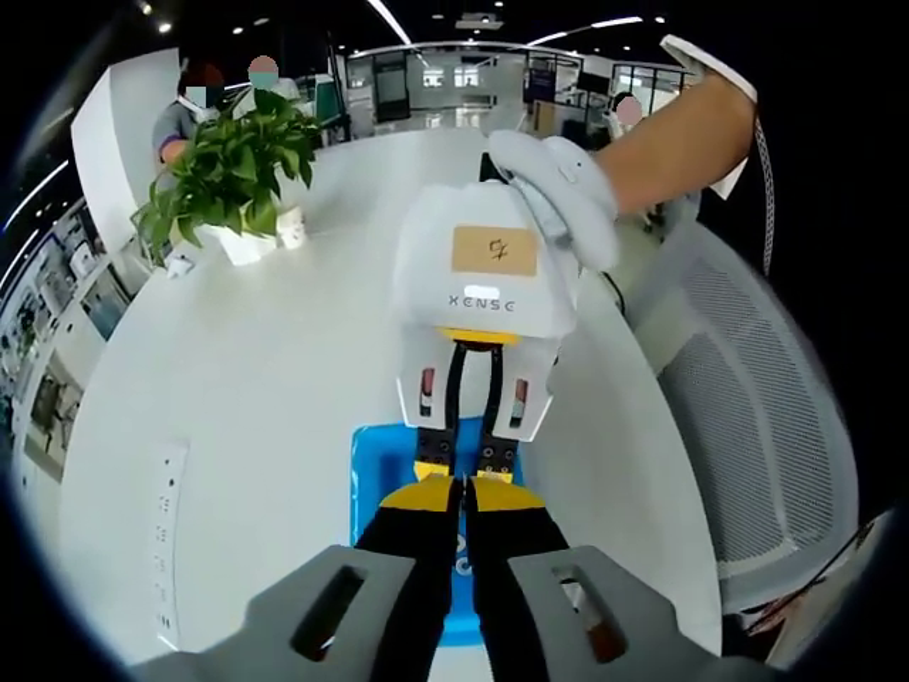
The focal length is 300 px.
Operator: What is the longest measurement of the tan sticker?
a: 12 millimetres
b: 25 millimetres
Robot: b: 25 millimetres
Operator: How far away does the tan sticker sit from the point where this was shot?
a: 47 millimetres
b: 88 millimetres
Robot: b: 88 millimetres
